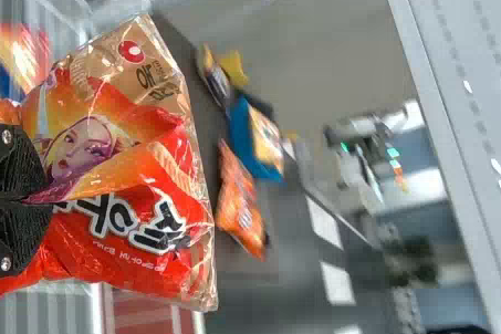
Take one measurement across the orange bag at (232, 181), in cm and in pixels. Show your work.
Physical size ~ 33.4 cm
Endpoints: (226, 143), (243, 247)
Apparent size = sqrt((243 - 226)**2 + (247 - 143)**2) = 105 px
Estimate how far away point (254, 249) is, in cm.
131.2
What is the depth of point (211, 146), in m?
1.31
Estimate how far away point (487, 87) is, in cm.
31.5
